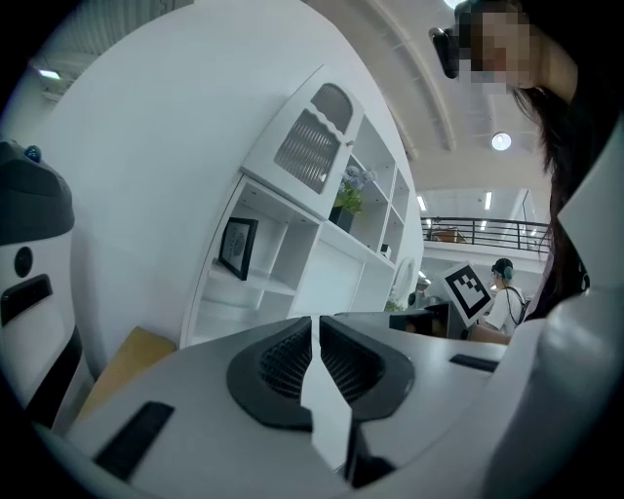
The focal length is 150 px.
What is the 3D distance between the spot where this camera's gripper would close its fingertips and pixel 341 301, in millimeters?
949

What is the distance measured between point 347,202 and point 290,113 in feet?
1.325

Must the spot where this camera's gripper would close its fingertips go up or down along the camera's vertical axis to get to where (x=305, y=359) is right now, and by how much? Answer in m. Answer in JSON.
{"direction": "down", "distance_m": 0.031}

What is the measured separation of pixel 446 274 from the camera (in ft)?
0.424

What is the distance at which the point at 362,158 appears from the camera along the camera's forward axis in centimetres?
91.0

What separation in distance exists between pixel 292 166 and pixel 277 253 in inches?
15.08

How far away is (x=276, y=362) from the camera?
65 millimetres

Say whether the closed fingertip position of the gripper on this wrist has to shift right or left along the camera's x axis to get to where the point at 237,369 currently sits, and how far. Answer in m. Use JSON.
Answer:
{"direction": "left", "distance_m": 0.040}

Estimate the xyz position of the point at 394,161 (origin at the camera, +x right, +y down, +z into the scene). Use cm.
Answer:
(53.6, -57.0, 82.4)

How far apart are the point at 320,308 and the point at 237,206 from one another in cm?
72.0

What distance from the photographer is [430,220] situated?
4.201m

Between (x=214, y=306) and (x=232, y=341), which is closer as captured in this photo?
(x=232, y=341)

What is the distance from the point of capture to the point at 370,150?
81.9cm

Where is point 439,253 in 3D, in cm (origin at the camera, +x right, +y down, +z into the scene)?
(368.6, 20.4, 355.2)

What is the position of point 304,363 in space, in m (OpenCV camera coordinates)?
(-0.007, 0.087, 0.093)

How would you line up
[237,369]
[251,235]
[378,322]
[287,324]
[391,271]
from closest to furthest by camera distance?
1. [237,369]
2. [287,324]
3. [378,322]
4. [251,235]
5. [391,271]

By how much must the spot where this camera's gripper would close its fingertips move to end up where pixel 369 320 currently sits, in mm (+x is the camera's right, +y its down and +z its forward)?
(51, 25, 32)

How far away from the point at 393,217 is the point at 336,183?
62.1 centimetres

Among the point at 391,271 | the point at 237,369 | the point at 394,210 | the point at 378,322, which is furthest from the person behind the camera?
the point at 391,271

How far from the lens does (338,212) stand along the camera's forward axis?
0.626 metres

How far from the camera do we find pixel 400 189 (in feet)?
3.410

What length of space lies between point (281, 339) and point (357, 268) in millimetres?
1041

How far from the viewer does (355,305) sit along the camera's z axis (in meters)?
1.042

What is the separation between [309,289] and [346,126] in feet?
2.682

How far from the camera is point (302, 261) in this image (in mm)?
489

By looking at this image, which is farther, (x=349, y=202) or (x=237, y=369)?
(x=349, y=202)
